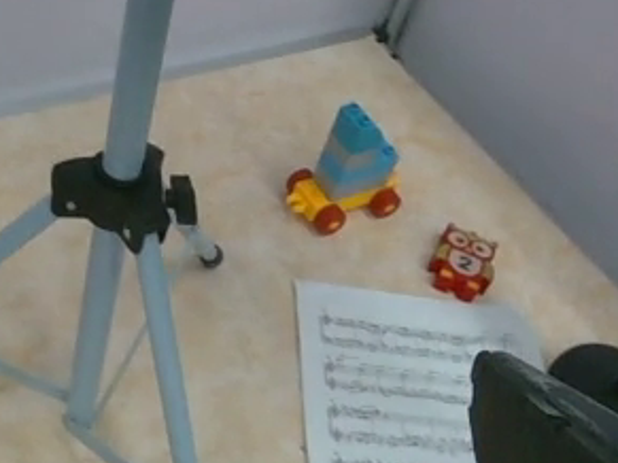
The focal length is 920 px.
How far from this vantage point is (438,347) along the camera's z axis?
2.552 ft

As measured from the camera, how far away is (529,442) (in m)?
0.128

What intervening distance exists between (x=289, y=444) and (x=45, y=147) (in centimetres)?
34.7

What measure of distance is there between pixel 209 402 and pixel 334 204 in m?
0.228

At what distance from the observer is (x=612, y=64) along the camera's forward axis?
907 millimetres

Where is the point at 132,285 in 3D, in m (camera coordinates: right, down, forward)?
(-0.144, 0.044, 0.733)

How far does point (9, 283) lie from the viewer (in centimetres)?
69.6

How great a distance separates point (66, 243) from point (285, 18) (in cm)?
39.2

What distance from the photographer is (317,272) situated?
797 millimetres

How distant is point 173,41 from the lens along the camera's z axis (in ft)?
3.018

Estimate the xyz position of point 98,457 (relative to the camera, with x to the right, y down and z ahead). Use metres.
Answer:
(-0.147, 0.158, 0.624)

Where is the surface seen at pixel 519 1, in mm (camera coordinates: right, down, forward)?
(211, -235, 974)

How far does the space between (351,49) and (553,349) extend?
1.337 feet

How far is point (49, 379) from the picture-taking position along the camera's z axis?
0.652 metres

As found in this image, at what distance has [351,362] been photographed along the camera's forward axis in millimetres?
742

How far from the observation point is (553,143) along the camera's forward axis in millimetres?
990

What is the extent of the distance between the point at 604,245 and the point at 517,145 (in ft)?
0.474

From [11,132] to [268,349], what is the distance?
0.307 metres
